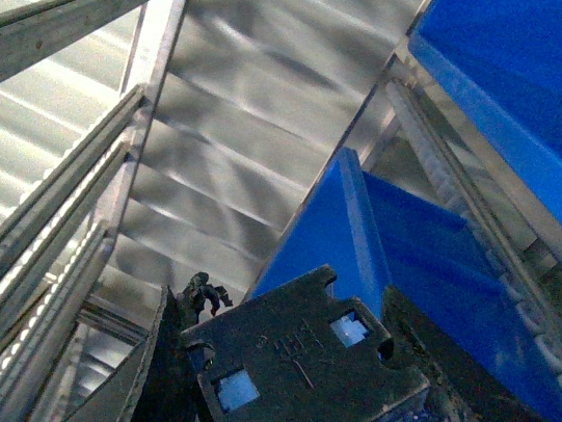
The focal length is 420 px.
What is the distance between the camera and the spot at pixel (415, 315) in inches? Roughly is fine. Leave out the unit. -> 3
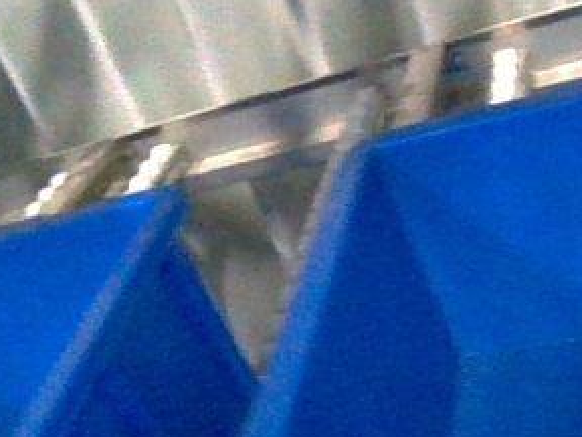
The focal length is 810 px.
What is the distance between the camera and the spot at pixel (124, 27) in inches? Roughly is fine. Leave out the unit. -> 40
